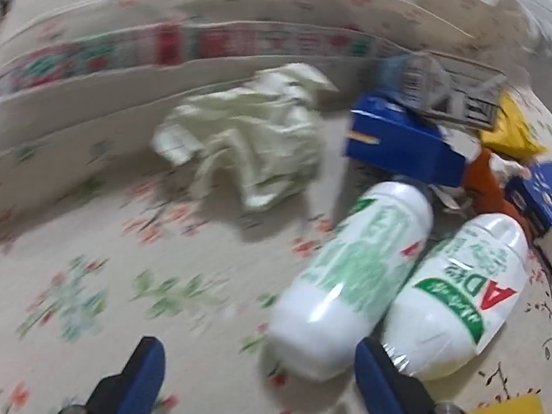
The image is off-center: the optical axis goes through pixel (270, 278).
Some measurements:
Compute the position of the white bottle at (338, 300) relative to the camera in centimeters. Axis convention: x right, y down, z forward.
(2.9, 1.6, 12.6)
